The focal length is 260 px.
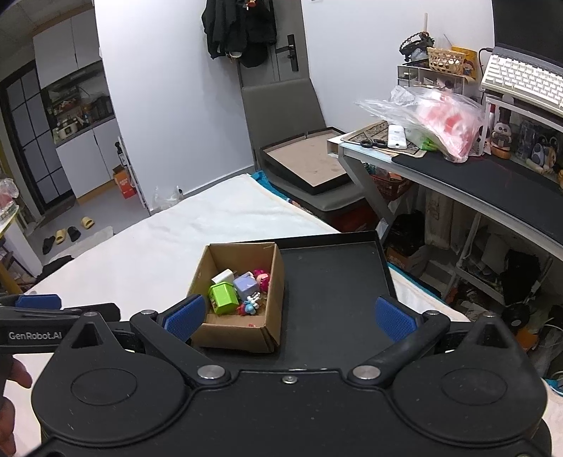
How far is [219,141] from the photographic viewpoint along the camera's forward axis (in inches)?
68.39

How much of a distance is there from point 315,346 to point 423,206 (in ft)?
2.477

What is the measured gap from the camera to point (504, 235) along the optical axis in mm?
638

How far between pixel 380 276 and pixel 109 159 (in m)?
2.734

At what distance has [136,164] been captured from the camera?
4.878ft

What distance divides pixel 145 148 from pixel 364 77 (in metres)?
1.332

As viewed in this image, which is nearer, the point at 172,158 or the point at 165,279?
the point at 165,279

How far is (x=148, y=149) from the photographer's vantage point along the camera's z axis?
1.485 metres

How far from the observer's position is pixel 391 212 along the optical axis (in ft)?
2.768

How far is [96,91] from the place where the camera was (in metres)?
2.092

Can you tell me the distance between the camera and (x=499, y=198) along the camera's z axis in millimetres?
319

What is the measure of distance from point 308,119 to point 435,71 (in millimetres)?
662

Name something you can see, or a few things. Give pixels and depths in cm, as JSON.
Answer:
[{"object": "cluttered desk", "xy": [477, 176], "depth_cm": 37.9}, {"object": "grey chair", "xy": [282, 105], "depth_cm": 102.6}]

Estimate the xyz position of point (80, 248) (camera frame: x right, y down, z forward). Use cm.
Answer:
(-147.5, 14.0, 152.4)

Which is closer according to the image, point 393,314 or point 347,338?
point 393,314

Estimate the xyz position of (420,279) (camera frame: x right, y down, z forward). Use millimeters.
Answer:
(586, 214, 999)

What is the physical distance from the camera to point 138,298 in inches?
21.77

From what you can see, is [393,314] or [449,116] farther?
[449,116]
